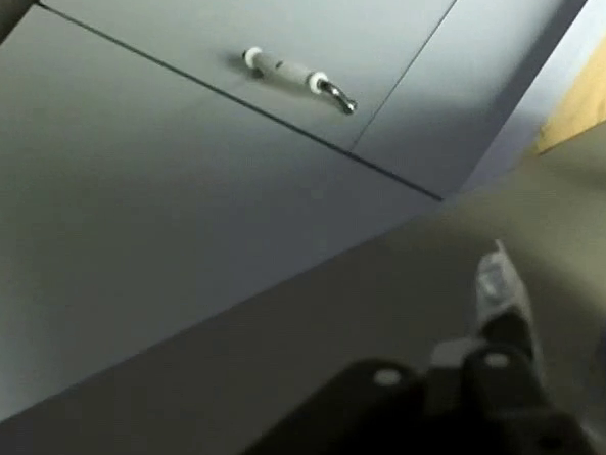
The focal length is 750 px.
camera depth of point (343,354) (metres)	0.186
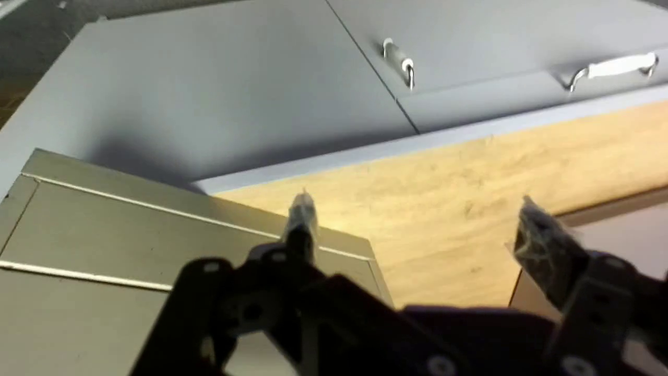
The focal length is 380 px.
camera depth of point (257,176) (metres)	0.413
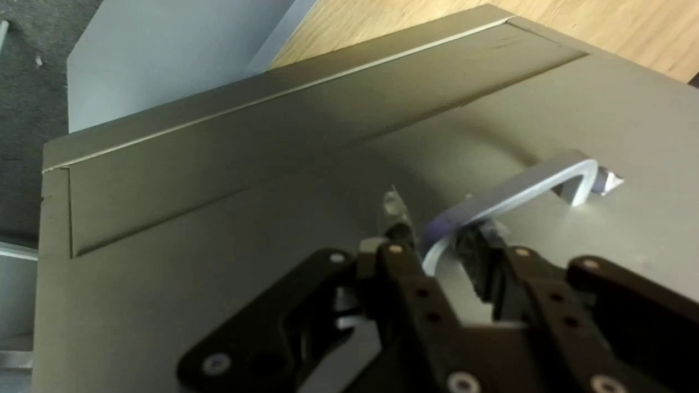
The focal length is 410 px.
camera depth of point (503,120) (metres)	0.241
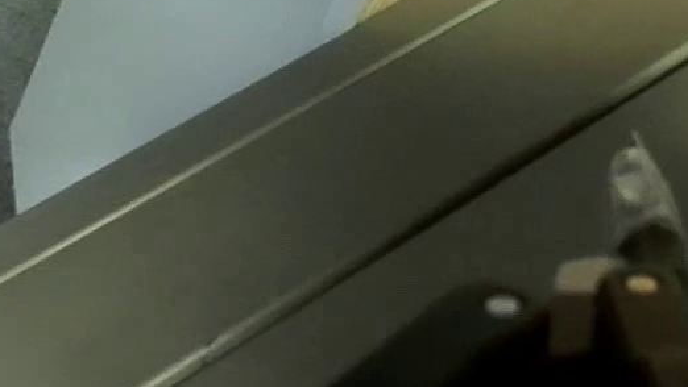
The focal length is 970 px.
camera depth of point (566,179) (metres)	0.209
